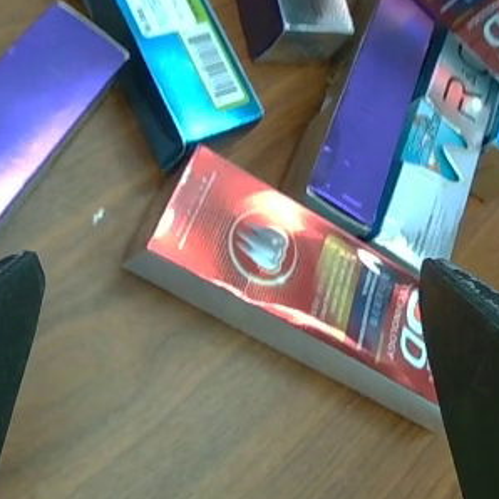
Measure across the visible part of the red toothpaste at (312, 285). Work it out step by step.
Physical size ≈ 6.4 cm
Endpoints: (278, 349), (342, 231)
Size in the image = √((342 - 278)² + (349 - 231)²) = 134 px
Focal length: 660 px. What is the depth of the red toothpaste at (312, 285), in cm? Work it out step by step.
Distance = focal length · physical size / size in the image = 660 · 6.4 / 134 = 31.5 cm
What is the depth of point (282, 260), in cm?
29.9
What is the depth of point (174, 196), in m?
0.286
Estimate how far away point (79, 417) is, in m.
0.275
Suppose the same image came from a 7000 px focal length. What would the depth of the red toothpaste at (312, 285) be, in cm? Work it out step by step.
Distance = focal length · physical size / size in the image = 7000 · 6.4 / 134 = 334.3 cm
